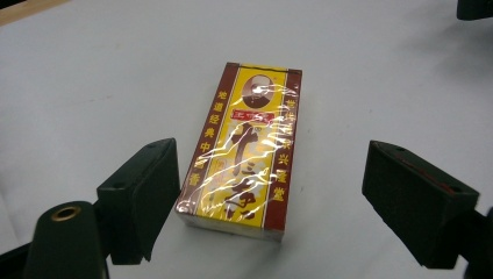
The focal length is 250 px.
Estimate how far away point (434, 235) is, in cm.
6.5
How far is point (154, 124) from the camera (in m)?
0.19
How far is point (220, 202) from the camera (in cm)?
13.4
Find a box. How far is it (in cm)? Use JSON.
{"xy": [231, 200], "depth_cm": 13.5}
